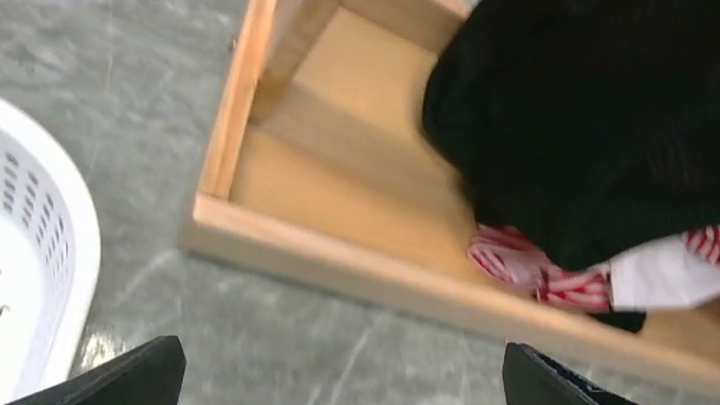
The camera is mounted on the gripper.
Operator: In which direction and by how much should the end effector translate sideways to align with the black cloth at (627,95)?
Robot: 0.147 m right
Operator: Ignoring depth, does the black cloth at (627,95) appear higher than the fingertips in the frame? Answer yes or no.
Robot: yes
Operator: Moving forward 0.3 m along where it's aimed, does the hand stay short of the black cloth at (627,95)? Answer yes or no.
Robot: no
